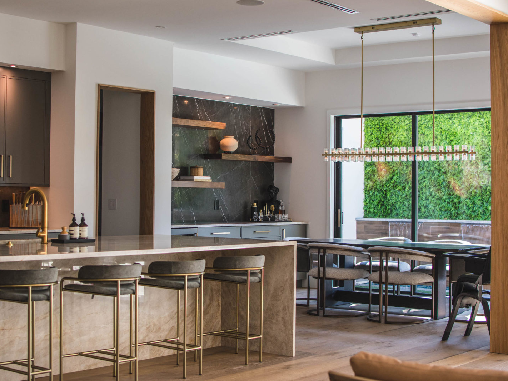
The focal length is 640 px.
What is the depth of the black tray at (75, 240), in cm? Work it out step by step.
Edge pixels: (50, 241), (95, 240)
True size ~ 30.9 cm
Size in the image = sqrt((95 - 50)**2 + (241 - 240)**2) = 45 px
Depth = focal length * true size / size in the image = 640 * 30.9 / 45 = 439.5 cm
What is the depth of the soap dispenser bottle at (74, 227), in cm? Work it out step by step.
Edge pixels: (74, 213), (73, 239)
True size ~ 17.9 cm
Size in the image = sqrt((74 - 73)**2 + (239 - 213)**2) = 26 px
Depth = focal length * true size / size in the image = 640 * 17.9 / 26 = 440.6 cm
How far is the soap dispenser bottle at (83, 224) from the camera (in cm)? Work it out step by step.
Edge pixels: (83, 213), (83, 238)
True size ~ 17.8 cm
Size in the image = 238 - 213 = 25 px
Depth = focal length * true size / size in the image = 640 * 17.8 / 25 = 455.7 cm
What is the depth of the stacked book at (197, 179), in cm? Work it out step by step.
Edge pixels: (179, 178), (211, 179)
True size ~ 37.6 cm
Size in the image = sqrt((211 - 179)**2 + (179 - 178)**2) = 32 px
Depth = focal length * true size / size in the image = 640 * 37.6 / 32 = 752.0 cm
